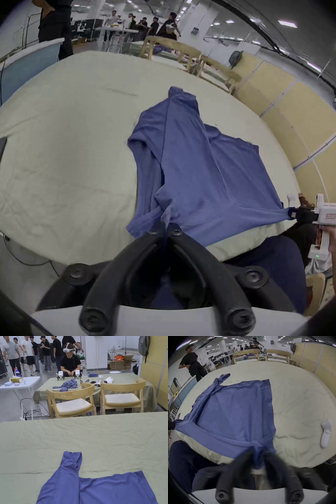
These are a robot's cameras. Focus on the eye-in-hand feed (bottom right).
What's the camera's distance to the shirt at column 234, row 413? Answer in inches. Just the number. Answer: 9.2
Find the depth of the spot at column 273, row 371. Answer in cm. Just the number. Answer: 39.5
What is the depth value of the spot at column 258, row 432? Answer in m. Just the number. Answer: 0.186
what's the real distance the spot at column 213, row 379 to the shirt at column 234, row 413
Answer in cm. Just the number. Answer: 60.2
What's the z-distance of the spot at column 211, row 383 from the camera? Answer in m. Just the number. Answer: 0.449
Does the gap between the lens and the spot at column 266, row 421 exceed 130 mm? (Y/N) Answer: Y
